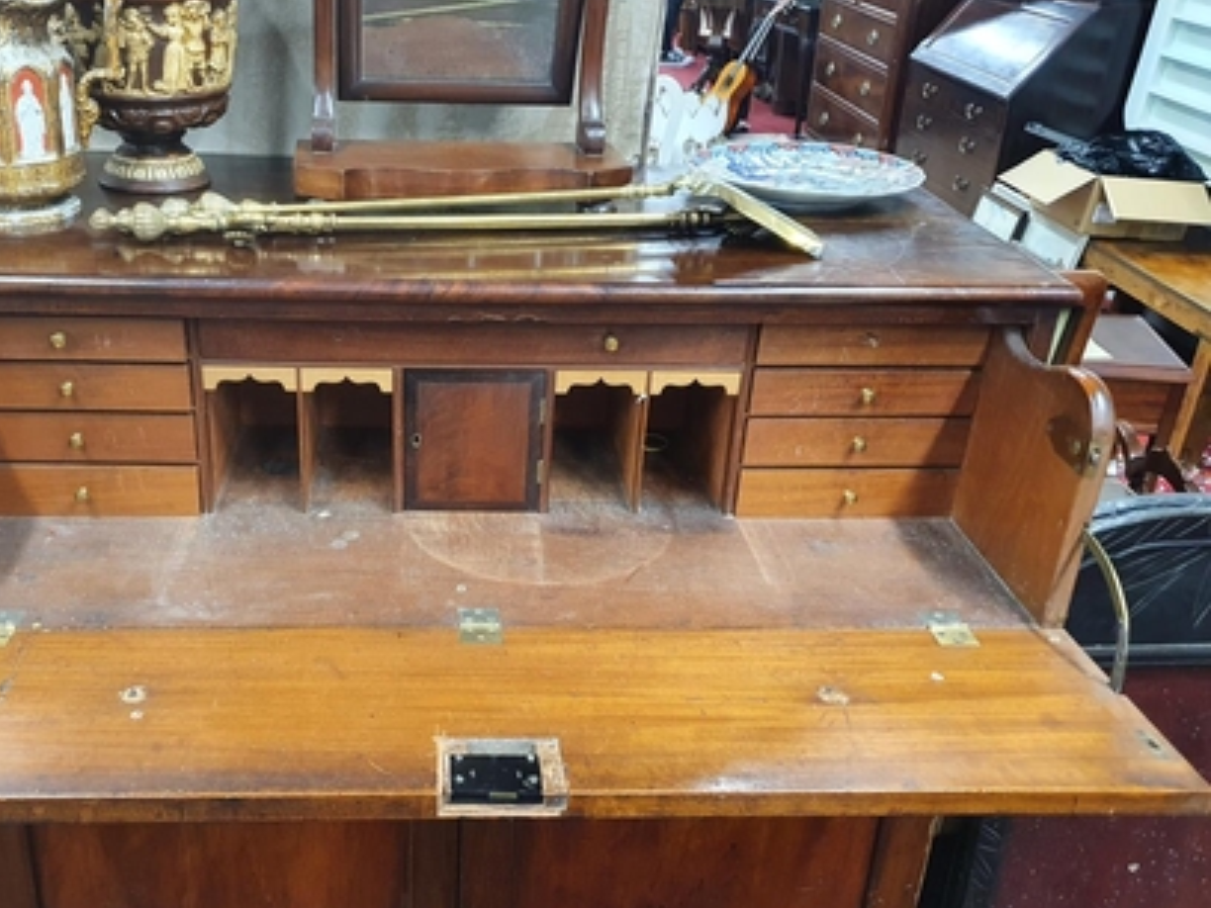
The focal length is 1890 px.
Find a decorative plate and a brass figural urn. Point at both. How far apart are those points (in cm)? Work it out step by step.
Decorative plate: pixel (811, 173), depth ≈ 194.8 cm
Brass figural urn: pixel (155, 25), depth ≈ 179.0 cm
Difference in the image plane ≈ 66.1 cm
Depth difference = 194.8 − 179.0 = 15.8 cm
Straight-line distance = √(difference in the image plane² + depth difference²) = √(66.1² + 15.8²) = 68.0 cm
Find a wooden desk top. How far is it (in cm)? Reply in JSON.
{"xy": [464, 265], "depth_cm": 177.8}
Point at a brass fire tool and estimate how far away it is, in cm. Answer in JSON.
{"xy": [452, 215], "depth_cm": 186.6}
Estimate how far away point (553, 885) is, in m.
1.823
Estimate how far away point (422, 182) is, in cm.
188.2
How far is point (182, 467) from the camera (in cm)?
183.6
